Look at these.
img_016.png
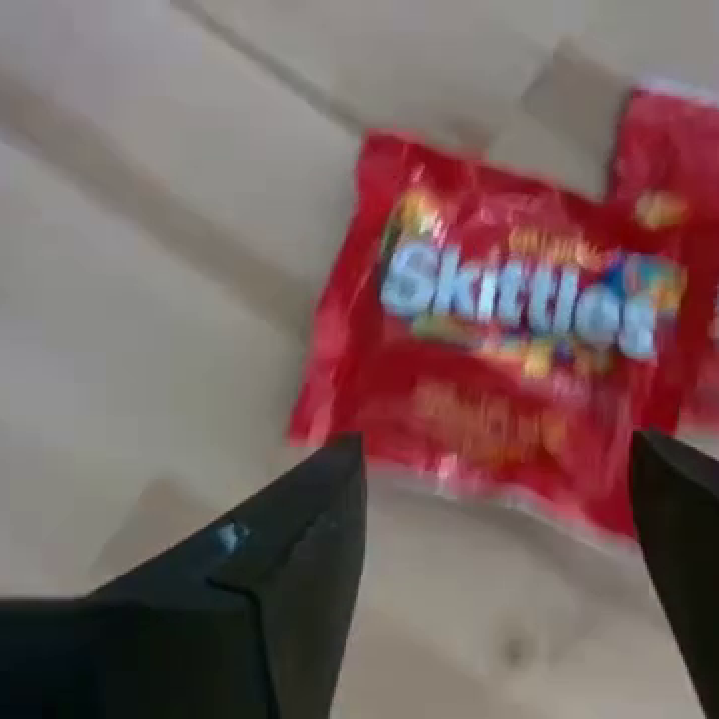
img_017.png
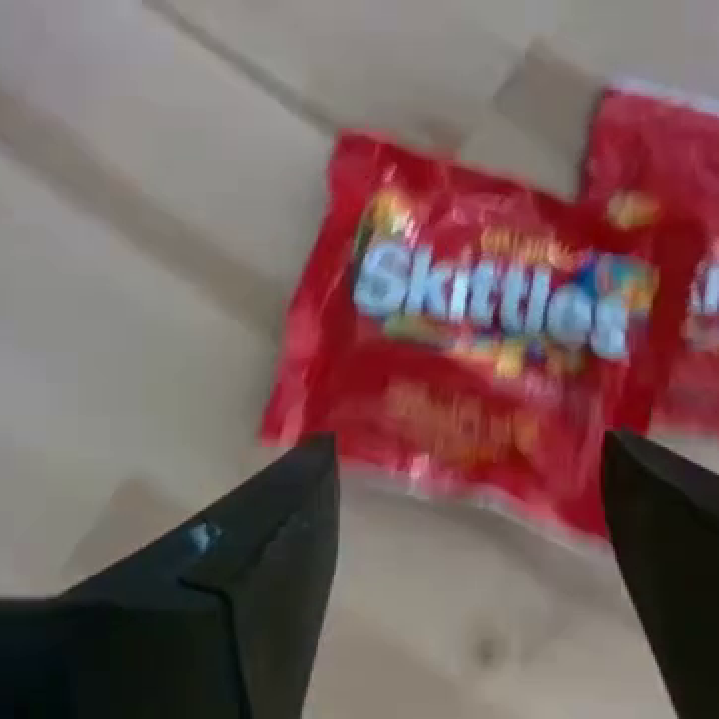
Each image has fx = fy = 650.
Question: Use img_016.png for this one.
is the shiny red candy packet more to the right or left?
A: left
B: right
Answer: B: right

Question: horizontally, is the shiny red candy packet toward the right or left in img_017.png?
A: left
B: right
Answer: B: right

